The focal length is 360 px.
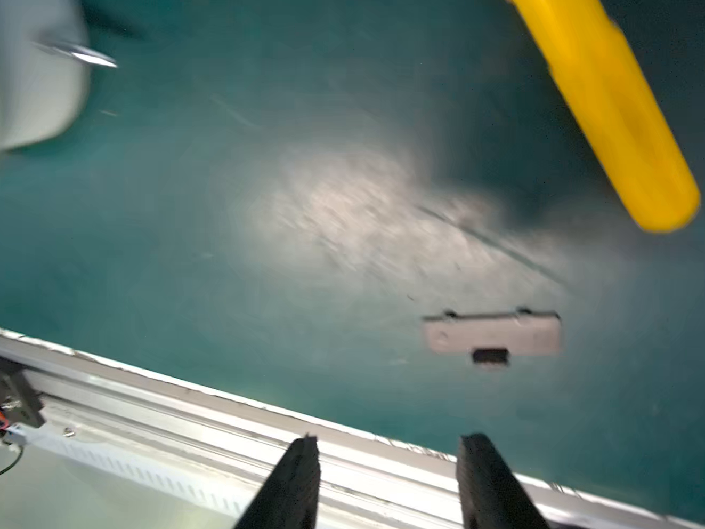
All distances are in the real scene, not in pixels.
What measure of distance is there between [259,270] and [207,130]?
63 mm

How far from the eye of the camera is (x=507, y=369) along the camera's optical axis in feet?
0.517

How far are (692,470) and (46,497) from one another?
630 millimetres

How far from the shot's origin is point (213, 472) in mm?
291

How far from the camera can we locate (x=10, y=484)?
0.486 meters

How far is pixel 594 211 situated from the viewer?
11.7 centimetres

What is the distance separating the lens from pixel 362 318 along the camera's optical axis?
17.3 cm

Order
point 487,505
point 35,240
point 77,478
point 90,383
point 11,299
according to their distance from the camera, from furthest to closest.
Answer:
point 77,478 → point 90,383 → point 11,299 → point 35,240 → point 487,505

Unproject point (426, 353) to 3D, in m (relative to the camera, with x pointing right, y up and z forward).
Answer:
(0.036, -0.039, 0.169)

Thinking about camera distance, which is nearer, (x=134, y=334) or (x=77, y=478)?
(x=134, y=334)

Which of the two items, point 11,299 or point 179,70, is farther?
point 11,299

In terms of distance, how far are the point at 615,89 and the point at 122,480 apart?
46.0 cm

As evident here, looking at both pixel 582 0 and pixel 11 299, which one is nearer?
pixel 582 0

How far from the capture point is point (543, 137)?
112 millimetres

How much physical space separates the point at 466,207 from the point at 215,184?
111 millimetres

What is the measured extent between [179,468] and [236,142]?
27.1 cm

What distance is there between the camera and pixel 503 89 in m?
0.111

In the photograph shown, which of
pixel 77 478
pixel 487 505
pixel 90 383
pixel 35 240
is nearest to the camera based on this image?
pixel 487 505

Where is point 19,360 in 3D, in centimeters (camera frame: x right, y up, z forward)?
(-27.0, -7.3, 31.6)

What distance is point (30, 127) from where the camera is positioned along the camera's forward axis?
5.55 inches

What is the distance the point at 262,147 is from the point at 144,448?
0.919 feet

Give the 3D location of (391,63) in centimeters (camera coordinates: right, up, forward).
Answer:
(1.4, 6.3, 11.9)

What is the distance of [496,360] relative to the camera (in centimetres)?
15.6
